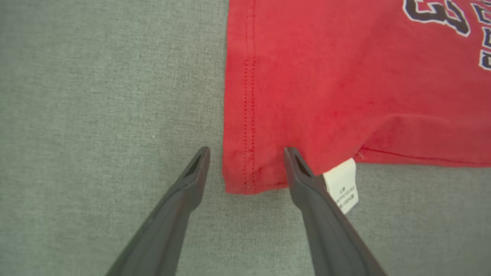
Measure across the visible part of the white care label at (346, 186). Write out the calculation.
Actual size ≈ 2.7 cm
Edge pixels: (335, 166), (356, 203)
Size in the image = √((356 − 335)² + (203 − 166)²) = 43 px
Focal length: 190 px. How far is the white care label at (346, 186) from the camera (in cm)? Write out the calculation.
Distance from the camera = focal length × actual size ÷ size in the image = 190 × 2.7 ÷ 43 = 11.9 cm
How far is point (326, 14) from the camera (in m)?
0.129
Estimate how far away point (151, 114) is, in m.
0.107
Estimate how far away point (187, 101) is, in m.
0.110
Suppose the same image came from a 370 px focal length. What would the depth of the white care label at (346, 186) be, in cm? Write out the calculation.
Distance from the camera = focal length × actual size ÷ size in the image = 370 × 2.7 ÷ 43 = 23.2 cm
